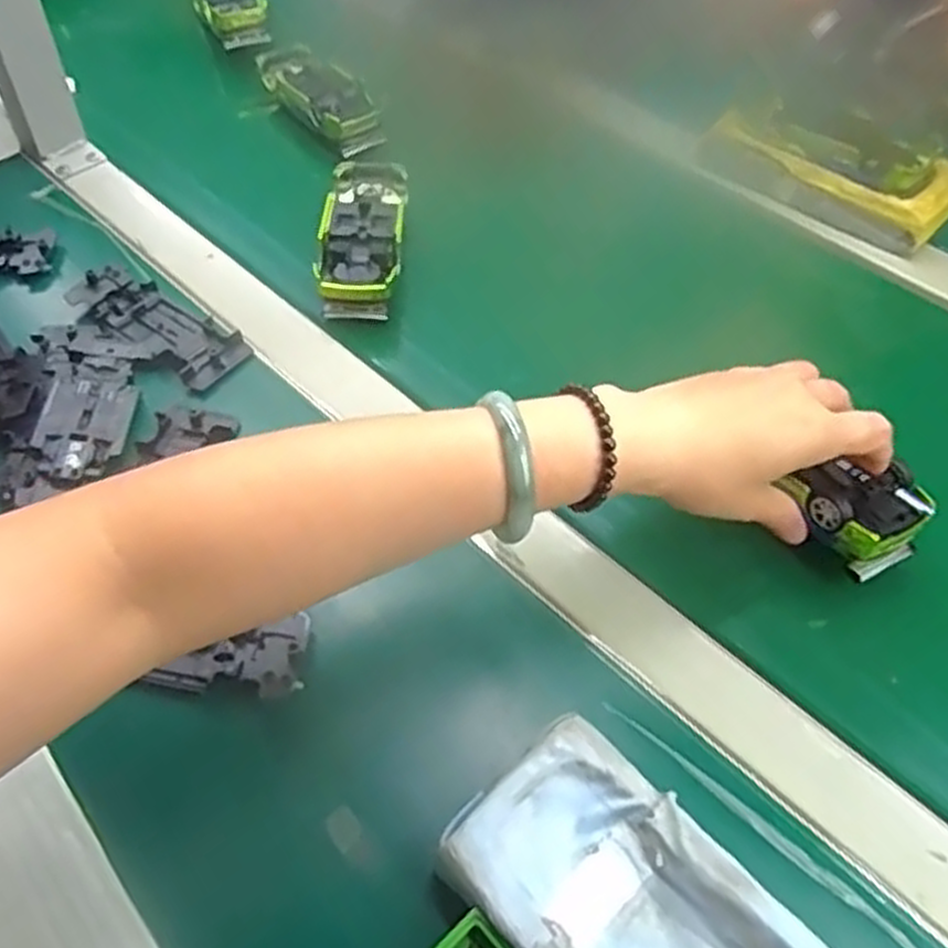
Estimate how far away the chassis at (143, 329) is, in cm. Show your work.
Opposite edges: (66, 295), (250, 355)
Real size ~ 12.1 cm
Apparent size = sqrt((250 - 66)**2 + (355 - 295)**2) = 194 px
Focal length ~ 870 px
Depth = focal length * real size / apparent size = 870 * 12.1 / 194 = 54.3 cm
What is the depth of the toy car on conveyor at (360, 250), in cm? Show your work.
Opposite edges: (366, 161), (352, 320)
Real size ~ 10.7 cm
Apparent size = sqrt((366 - 352)**2 + (320 - 161)**2) = 160 px
Depth = focal length * real size / apparent size = 870 * 10.7 / 160 = 58.2 cm
